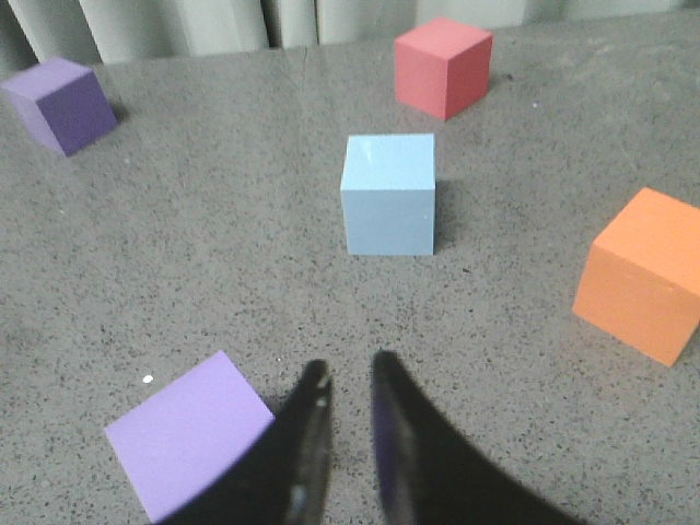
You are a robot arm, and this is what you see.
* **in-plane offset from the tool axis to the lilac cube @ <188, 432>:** Left: 72 mm and down: 85 mm
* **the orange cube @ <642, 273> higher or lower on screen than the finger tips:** Higher
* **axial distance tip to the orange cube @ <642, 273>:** 158 mm
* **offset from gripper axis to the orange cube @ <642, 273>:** Right: 146 mm and down: 38 mm
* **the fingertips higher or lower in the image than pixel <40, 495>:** Higher
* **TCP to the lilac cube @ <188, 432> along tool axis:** 93 mm
